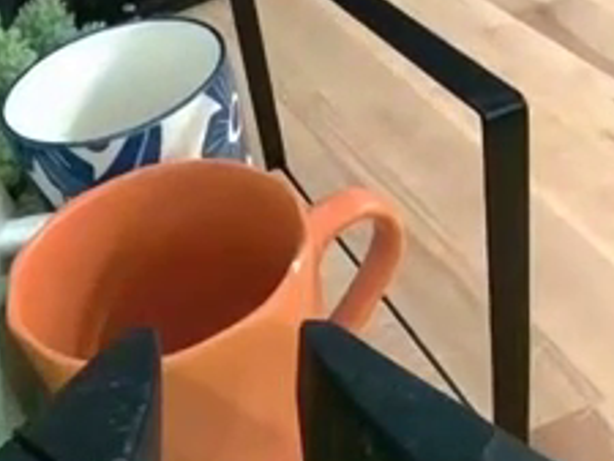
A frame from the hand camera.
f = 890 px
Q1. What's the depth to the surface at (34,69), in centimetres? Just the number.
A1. 33.0

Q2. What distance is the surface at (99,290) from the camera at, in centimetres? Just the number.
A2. 28.1

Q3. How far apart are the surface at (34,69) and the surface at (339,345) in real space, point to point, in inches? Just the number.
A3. 10.4

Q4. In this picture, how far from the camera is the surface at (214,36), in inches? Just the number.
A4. 12.5

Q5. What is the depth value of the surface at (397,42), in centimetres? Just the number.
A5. 23.7

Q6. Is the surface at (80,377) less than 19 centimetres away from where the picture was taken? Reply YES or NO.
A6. YES

